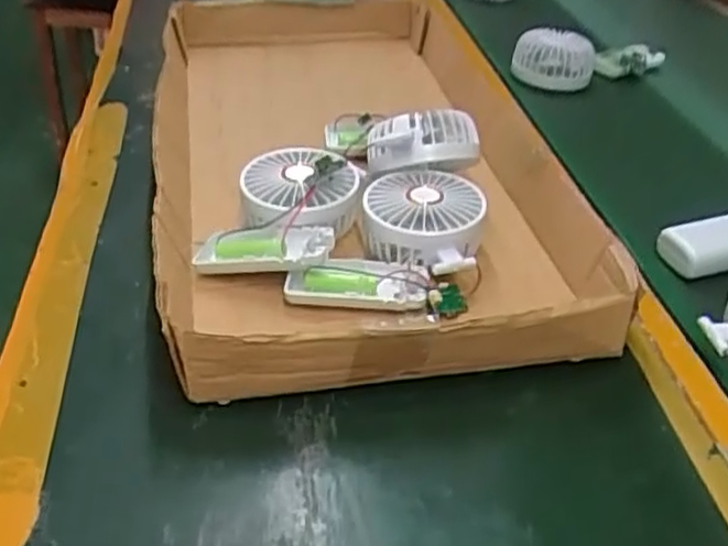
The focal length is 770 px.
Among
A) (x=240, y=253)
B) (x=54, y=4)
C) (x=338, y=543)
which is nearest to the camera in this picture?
(x=338, y=543)

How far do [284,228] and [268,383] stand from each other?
0.460 ft

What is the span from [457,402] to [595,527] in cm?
10.9

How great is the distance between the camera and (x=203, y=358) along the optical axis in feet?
1.36

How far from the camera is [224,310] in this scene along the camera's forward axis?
1.708 feet

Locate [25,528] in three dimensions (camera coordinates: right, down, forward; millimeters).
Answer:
(-164, 125, 373)

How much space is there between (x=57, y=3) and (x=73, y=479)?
167.9 centimetres

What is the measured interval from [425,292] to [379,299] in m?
0.03

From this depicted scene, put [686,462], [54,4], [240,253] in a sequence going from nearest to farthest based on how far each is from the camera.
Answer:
[686,462] → [240,253] → [54,4]

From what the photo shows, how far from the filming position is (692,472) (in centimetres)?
41.4

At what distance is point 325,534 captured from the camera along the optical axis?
37.6 centimetres

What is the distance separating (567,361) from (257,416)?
0.637 feet

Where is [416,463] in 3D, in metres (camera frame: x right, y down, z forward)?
(0.029, 0.105, 0.420)

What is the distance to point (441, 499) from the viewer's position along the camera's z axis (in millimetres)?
400

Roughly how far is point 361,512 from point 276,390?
0.293ft

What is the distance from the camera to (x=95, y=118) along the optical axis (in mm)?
733

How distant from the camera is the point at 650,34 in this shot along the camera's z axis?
1.04m

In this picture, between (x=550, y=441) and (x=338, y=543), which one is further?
(x=550, y=441)

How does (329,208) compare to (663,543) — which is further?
(329,208)

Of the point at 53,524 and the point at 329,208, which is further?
the point at 329,208

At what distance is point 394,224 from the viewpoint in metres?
0.53

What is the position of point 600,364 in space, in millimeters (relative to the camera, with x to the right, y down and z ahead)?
(149, 58, 481)

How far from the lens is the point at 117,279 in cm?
54.3
